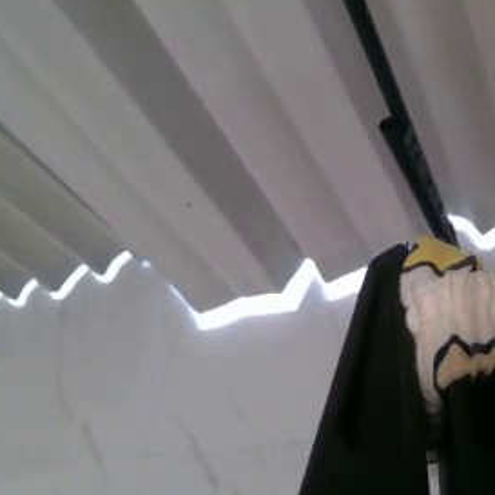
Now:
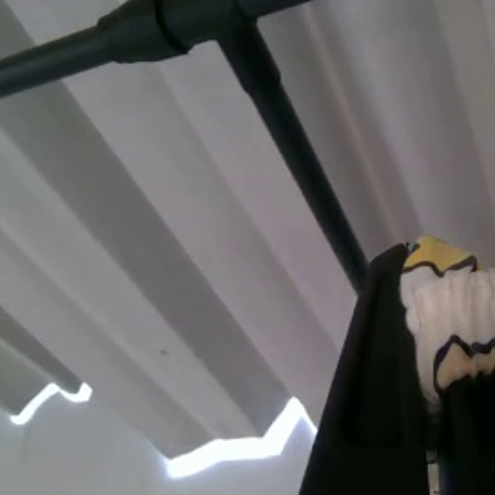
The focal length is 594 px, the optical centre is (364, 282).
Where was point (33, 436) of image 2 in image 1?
[71, 310]
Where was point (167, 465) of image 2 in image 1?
[197, 317]
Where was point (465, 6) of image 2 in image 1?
out of view
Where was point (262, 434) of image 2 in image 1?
[280, 290]
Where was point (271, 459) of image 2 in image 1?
[289, 314]
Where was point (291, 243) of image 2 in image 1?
[299, 86]
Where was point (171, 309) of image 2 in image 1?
[194, 161]
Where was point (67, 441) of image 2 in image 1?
[103, 316]
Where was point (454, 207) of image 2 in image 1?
[443, 40]
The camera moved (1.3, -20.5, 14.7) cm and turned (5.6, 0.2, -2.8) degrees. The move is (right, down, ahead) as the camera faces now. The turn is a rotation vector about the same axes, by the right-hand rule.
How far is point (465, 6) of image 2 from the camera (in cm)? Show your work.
Same point in image 1: out of view, so can't triangulate
Estimated depth ≈ 71.6 cm
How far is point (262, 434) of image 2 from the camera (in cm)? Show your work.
Same point in image 1: (280, 290)
Lens distortion: small
With the camera's turn undone = (280, 290) rotated by (-5.6, -0.2, 2.8) degrees = (276, 344)
Shift in y = 344 − 434 = -90 px
Pixels from centre = 344 − 282 = 62 px
Depth = (focal length × move down − pixels from centre × move ahead) ÷ shift = (594 × (-20.5) − 62 × 14.7) ÷ (-90) = (-12177 − 911.4) ÷ (-90) = -13088.4 ÷ (-90) = 145.4 cm
